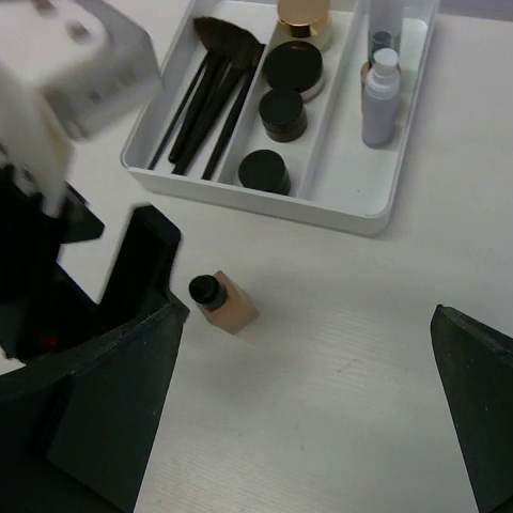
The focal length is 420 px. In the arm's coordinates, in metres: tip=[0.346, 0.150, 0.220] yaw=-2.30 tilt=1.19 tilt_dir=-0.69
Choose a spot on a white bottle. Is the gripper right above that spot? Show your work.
White bottle: pixel (384, 79)
Going straight down, the gripper lands at: (339, 365)
Gap right in the image ≈ 0.049 m
Gap up in the image ≈ 0.213 m
Image right, in the arm's axes = (cos(yaw), sin(yaw)) = (cos(-2.30), sin(-2.30)) = (-0.666, -0.746)
Image up, in the arm's axes = (-sin(yaw), cos(yaw)) = (0.746, -0.666)
Move = gap right × image right + gap up × image up = 0.049 × (-0.666, -0.746) + 0.213 × (0.746, -0.666) = (0.126, -0.178) m
New position = tip + move = (0.346, 0.150) + (0.126, -0.178) = (0.472, -0.028) m
Distance to move = √(0.126² + (-0.178)²) = 0.218 m
Lined up (within 0.02 m)? 0.218 ≥ 0.02, so no
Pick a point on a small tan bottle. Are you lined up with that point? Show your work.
Small tan bottle: pixel (227, 307)
Going straight down, the gripper lands at: (339, 365)
Gap right in the image ≈ -0.081 m
Gap up in the image ≈ 0.040 m
Image right, in the arm's axes = (cos(yaw), sin(yaw)) = (cos(-2.30), sin(-2.30)) = (-0.666, -0.746)
Image up, in the arm's axes = (-sin(yaw), cos(yaw)) = (0.746, -0.666)
Move = gap right × image right + gap up × image up = -0.081 × (-0.666, -0.746) + 0.040 × (0.746, -0.666) = (0.084, 0.034) m
New position = tip + move = (0.346, 0.150) + (0.084, 0.034) = (0.430, 0.184) m
Distance to move = √(0.084² + 0.034²) = 0.091 m
Lined up (within 0.02 m)? 0.091 ≥ 0.02, so no
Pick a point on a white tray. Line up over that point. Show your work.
White tray: pixel (343, 181)
Going straight down, the gripper lands at: (339, 365)
Gap right in the image ≈ 0.011 m
Gap up in the image ≈ 0.174 m
Image right, in the arm's axes = (cos(yaw), sin(yaw)) = (cos(-2.30), sin(-2.30)) = (-0.666, -0.746)
Image up, in the arm's axes = (-sin(yaw), cos(yaw)) = (0.746, -0.666)
Move = gap right × image right + gap up × image up = 0.011 × (-0.666, -0.746) + 0.174 × (0.746, -0.666) = (0.122, -0.124) m
New position = tip + move = (0.346, 0.150) + (0.122, -0.124) = (0.468, 0.026) m
Distance to move = √(0.122² + (-0.124)²) = 0.174 m
Lined up before moving (within 0.02 m)? 0.174 ≥ 0.02, so no
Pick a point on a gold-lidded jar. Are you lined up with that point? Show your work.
Gold-lidded jar: pixel (302, 18)
Going straight down, the gripper lands at: (339, 365)
Gap right in the image ≈ -0.023 m
Gap up in the image ≈ 0.341 m
Image right, in the arm's axes = (cos(yaw), sin(yaw)) = (cos(-2.30), sin(-2.30)) = (-0.666, -0.746)
Image up, in the arm's axes = (-sin(yaw), cos(yaw)) = (0.746, -0.666)
Move = gap right × image right + gap up × image up = -0.023 × (-0.666, -0.746) + 0.341 × (0.746, -0.666) = (0.270, -0.210) m
New position = tip + move = (0.346, 0.150) + (0.270, -0.210) = (0.616, -0.060) m
Distance to move = √(0.270² + (-0.210)²) = 0.342 m
Lined up (within 0.02 m)? 0.342 ≥ 0.02, so no
